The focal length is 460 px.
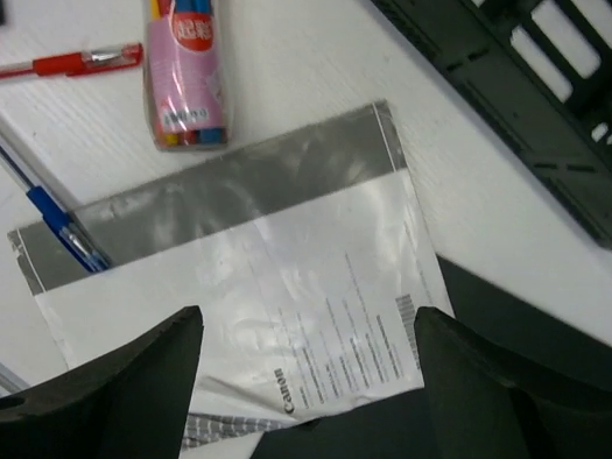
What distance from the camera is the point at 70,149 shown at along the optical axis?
0.958 ft

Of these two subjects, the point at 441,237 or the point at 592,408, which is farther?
the point at 441,237

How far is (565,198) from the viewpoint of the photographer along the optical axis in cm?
28.5

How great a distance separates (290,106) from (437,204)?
11.4 cm

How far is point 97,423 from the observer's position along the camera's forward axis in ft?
0.25

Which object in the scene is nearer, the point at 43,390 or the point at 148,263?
the point at 43,390

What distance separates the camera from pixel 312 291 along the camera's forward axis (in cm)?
29.6

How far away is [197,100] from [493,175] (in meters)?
0.19

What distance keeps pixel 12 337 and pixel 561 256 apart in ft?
1.25

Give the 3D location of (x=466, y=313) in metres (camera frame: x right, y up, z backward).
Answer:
(0.112, -0.059, -0.314)

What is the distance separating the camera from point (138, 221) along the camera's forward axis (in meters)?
0.30

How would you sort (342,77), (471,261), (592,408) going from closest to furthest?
(592,408) < (342,77) < (471,261)

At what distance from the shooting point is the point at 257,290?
0.976 feet

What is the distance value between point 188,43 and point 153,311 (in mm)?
167

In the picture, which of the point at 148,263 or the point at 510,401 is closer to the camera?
the point at 510,401

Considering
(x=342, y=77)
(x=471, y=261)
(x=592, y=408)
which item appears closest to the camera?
(x=592, y=408)

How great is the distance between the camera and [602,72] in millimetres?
284

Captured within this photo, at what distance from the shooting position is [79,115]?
0.29m

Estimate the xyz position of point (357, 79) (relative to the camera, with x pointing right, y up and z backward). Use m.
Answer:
(0.032, 0.093, -0.287)

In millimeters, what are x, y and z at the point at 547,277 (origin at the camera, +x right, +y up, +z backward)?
(167, -34, -313)

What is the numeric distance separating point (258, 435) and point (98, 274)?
16.1cm

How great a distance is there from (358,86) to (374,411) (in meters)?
0.23

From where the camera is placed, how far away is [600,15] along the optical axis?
0.28 metres
